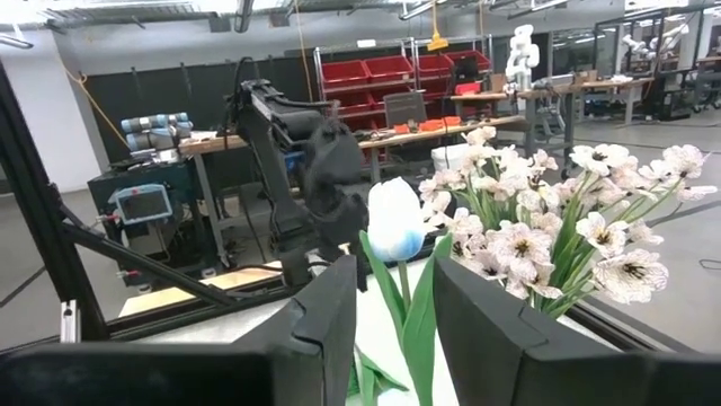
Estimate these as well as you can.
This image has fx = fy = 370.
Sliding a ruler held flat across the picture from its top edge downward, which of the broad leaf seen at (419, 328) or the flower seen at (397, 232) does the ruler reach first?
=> the flower
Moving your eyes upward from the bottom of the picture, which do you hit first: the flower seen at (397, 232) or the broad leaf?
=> the broad leaf
